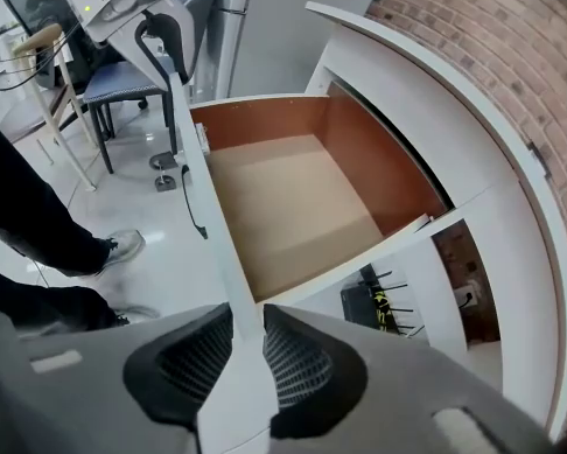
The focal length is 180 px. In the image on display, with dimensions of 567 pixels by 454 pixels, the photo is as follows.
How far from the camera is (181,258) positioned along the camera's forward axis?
1.965 ft

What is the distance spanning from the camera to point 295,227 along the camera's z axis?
28.4cm

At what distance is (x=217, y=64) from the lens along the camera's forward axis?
0.441m

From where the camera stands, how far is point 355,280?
0.896 meters

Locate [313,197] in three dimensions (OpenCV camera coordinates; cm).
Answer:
(5.3, -5.1, 31.2)

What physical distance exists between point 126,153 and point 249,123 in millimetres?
903

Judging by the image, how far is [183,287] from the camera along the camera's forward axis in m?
0.560

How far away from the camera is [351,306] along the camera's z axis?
78.4 centimetres

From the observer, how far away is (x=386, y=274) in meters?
0.773

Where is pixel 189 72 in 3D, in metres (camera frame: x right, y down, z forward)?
(-0.109, -0.196, 0.156)

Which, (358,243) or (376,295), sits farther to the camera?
(376,295)

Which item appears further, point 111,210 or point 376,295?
point 376,295

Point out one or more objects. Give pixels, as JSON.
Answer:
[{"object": "panel", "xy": [207, 218]}]

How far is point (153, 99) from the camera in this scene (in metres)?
0.905

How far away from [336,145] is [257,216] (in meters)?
0.219

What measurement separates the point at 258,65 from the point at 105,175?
2.889ft

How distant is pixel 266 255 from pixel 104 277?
0.681 meters
